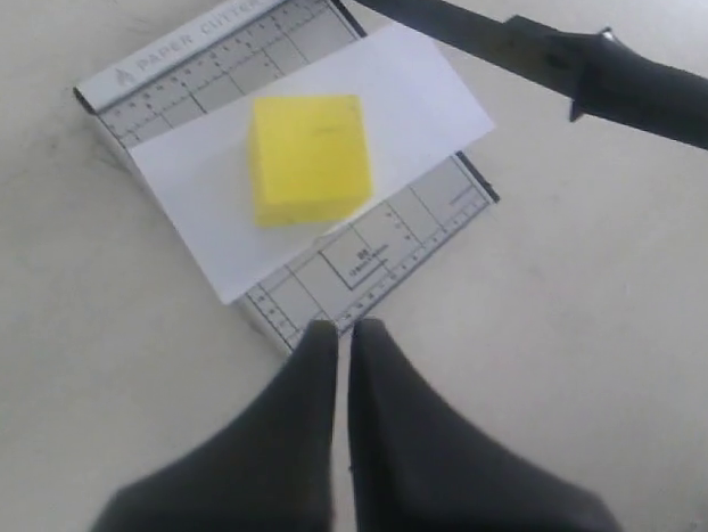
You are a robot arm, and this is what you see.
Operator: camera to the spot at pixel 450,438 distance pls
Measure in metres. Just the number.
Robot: 0.075
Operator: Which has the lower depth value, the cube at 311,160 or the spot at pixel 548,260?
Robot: cube at 311,160
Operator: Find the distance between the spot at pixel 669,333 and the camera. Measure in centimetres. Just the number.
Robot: 43.9
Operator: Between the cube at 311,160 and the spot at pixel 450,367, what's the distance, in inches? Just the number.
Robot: 7.3
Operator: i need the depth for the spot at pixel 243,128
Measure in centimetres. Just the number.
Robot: 34.9
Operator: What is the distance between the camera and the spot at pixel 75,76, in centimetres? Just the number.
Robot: 36.4
